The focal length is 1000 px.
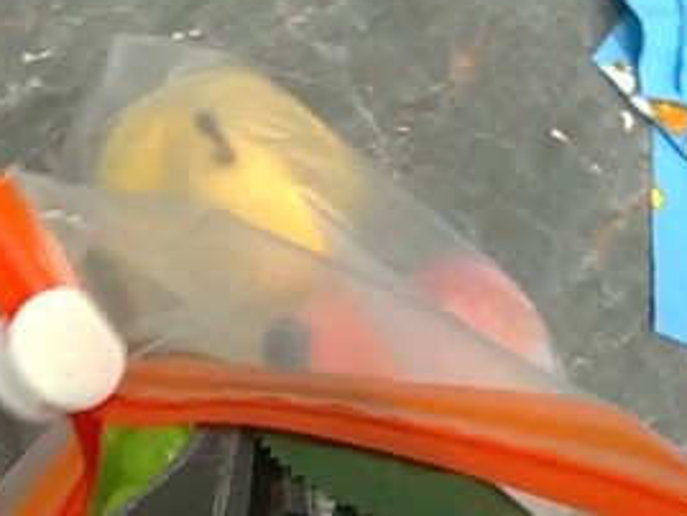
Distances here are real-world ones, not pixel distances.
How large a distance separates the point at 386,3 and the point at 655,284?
177 millimetres

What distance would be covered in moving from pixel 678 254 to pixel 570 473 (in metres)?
0.40

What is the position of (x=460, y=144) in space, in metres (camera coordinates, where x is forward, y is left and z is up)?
(0.439, -0.050, 0.049)

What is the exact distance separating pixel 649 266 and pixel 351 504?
401mm

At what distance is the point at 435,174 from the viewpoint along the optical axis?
42.7 centimetres

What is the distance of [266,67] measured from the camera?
40.3cm

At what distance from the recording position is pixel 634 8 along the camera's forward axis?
49.7 cm

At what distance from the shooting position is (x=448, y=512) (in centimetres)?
9.5

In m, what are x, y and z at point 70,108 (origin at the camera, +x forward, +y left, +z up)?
(0.357, 0.099, 0.054)

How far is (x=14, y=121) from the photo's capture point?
1.133 feet

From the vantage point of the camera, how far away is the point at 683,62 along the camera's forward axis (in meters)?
0.50

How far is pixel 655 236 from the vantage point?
47.6cm

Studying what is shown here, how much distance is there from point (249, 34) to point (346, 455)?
317 mm

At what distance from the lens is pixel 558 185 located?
45.9 centimetres

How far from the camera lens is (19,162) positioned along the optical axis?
0.34 meters

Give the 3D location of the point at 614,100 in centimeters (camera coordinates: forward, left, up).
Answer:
(49.4, -13.1, 7.6)
